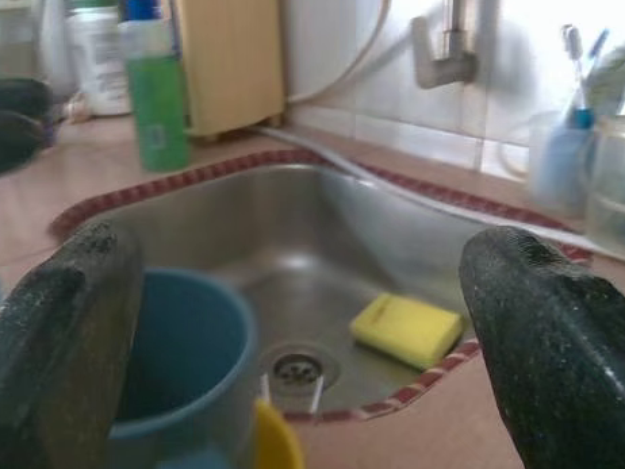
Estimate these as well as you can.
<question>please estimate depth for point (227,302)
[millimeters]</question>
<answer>185 mm.</answer>
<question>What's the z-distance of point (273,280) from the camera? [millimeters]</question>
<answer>706 mm or so.</answer>
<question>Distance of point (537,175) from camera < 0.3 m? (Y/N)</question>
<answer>N</answer>
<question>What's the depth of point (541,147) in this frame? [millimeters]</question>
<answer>I'd estimate 477 mm.</answer>
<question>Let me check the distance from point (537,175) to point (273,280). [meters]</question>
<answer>That's roughly 0.347 m.</answer>
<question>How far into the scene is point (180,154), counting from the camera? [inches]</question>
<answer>Depth: 25.3 in.</answer>
